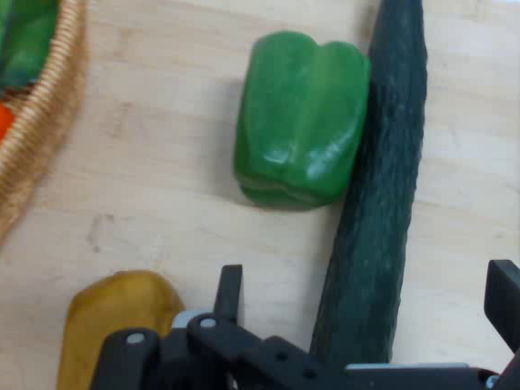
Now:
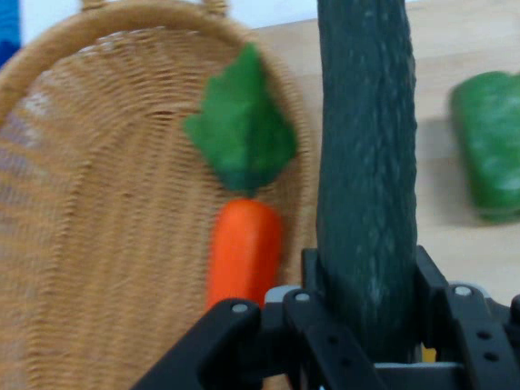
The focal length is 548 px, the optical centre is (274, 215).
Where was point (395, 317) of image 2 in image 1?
moved
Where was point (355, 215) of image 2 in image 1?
out of view
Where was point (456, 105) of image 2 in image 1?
[250, 56]
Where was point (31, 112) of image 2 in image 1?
out of view
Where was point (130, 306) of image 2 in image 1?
out of view
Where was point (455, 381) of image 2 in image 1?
on the gripper
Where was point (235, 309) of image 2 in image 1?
on the gripper
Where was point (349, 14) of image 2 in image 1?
out of view
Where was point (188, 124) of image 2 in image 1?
out of view
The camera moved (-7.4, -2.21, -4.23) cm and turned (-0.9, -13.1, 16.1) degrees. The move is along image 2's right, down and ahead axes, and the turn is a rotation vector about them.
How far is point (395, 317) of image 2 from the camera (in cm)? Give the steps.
Same point in image 1: it moved, so can't triangulate
Depth by eye ~ 15.9 cm
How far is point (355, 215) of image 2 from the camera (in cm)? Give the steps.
Same point in image 1: out of view, so can't triangulate
Depth by eye ~ 16.1 cm
